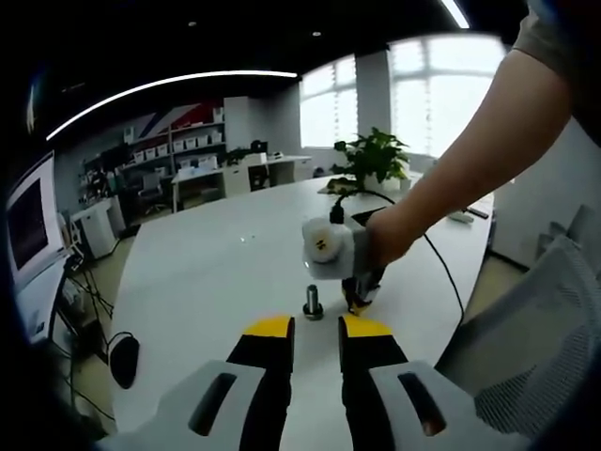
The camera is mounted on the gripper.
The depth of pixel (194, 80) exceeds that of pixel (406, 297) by two hundred ninety-one centimetres.
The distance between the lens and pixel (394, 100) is two hundred twenty-two centimetres.
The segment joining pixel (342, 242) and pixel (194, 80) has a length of five hundred seventy-four centimetres.
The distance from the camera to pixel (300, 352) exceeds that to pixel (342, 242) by five centimetres.
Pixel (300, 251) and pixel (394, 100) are two hundred seventy-nine centimetres apart.
